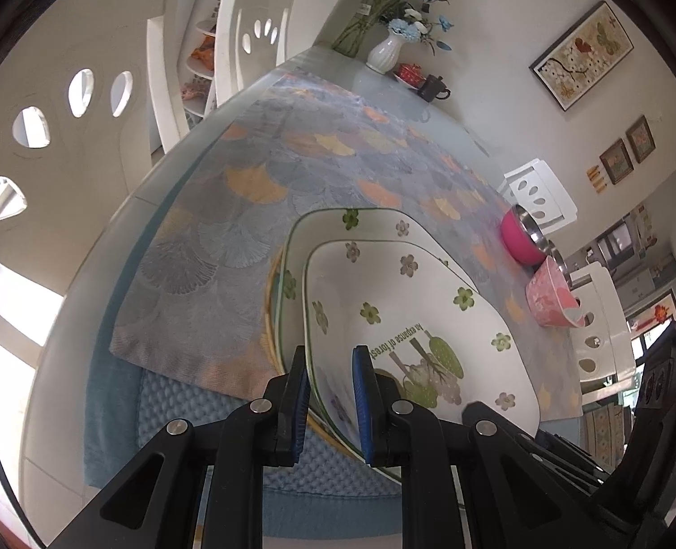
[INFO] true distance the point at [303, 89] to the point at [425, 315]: 411 millimeters.
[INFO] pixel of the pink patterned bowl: [550, 298]
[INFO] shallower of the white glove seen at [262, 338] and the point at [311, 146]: Not in frame.
